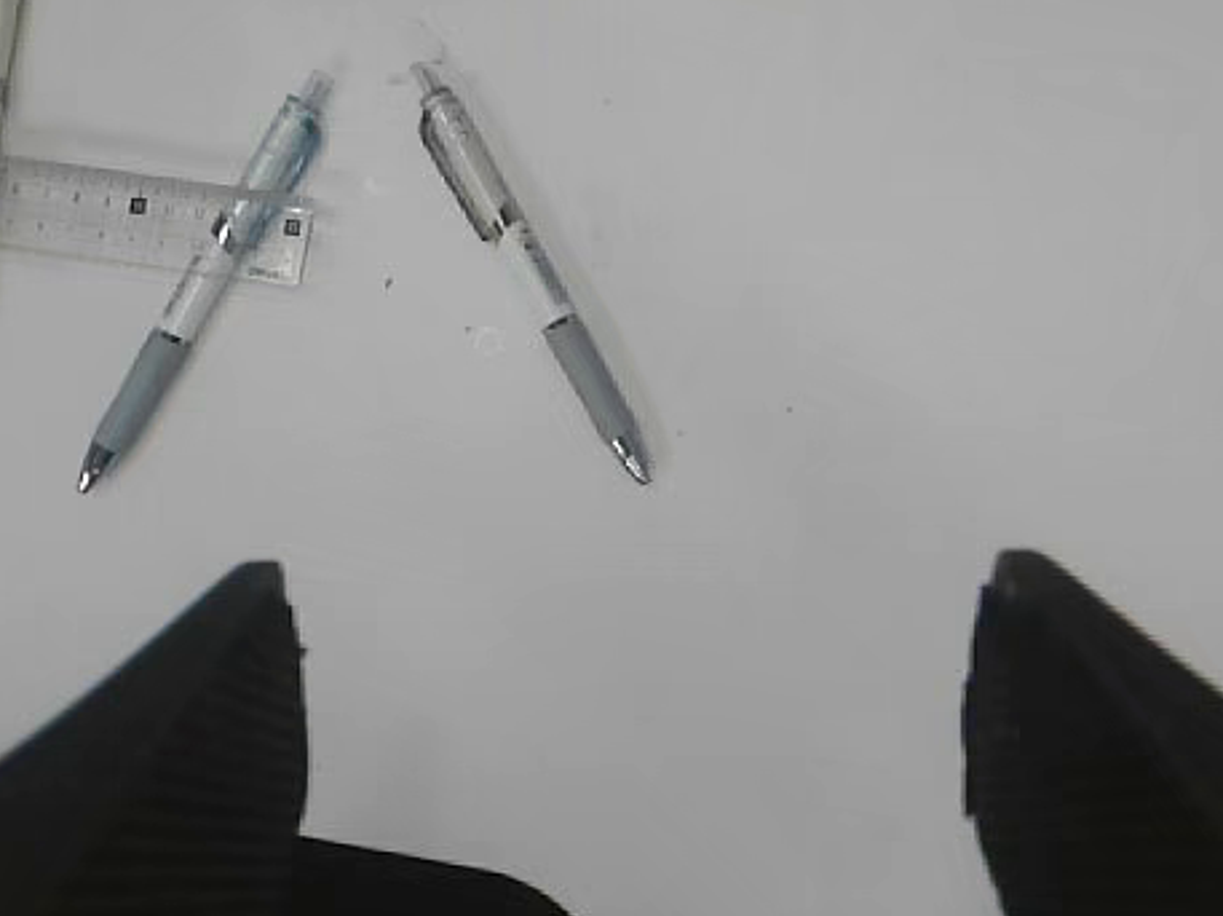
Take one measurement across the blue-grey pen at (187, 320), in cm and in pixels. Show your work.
Physical span ≈ 14.8 cm
Edge pixels: (93, 485), (328, 77)
Apparent span = √((328 - 93)² + (485 - 77)²) = 471 px
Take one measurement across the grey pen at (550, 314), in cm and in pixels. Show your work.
Physical span ≈ 15.1 cm
Edge pixels: (412, 66), (643, 482)
Apparent span = √((643 - 412)² + (482 - 66)²) = 476 px
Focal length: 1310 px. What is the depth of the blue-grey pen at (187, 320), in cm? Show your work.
Distance from the camera = focal length × physical span / apparent span = 1310 × 14.8 / 471 = 41.2 cm
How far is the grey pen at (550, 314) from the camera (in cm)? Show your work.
Distance from the camera = focal length × physical span / apparent span = 1310 × 15.1 / 476 = 41.6 cm
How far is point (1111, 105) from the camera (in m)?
0.40
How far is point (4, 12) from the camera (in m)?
0.43
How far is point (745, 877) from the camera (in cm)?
38.5
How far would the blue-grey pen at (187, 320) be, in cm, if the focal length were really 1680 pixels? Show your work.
Distance from the camera = focal length × physical span / apparent span = 1680 × 14.8 / 471 = 52.8 cm
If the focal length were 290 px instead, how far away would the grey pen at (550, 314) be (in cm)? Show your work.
Distance from the camera = focal length × physical span / apparent span = 290 × 15.1 / 476 = 9.2 cm
